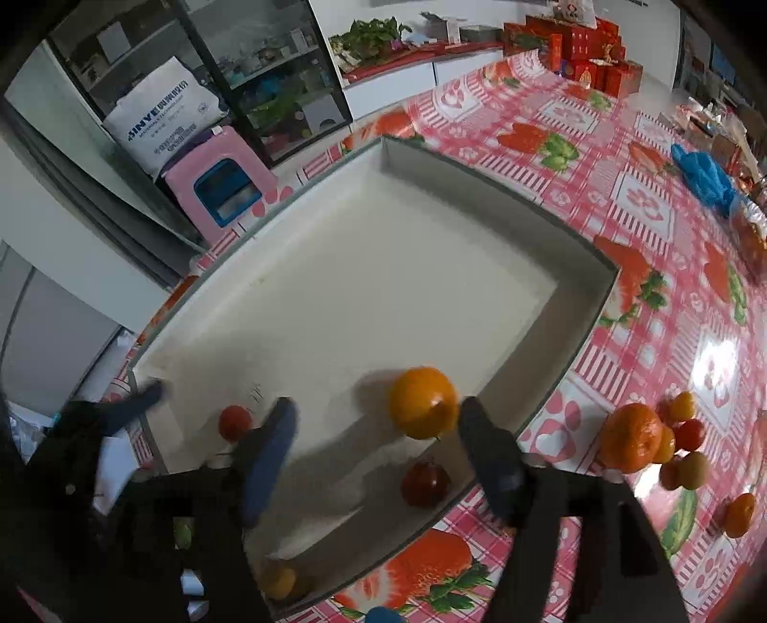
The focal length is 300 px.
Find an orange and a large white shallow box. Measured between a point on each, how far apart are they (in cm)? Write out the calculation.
Orange: at (422, 402), depth ~ 13.1 cm
Large white shallow box: at (589, 306), depth ~ 14.7 cm
Gap across the image ~ 12.0 cm
Depth gap = 14.7 - 13.1 = 1.6 cm
Straight-line distance = sqrt(gap across the image**2 + depth gap**2) = sqrt(12.0**2 + 1.6**2) = 12.1 cm
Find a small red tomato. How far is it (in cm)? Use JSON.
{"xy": [235, 422], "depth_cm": 15.4}
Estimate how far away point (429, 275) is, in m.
0.190
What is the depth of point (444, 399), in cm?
13.3
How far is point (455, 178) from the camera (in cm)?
19.5
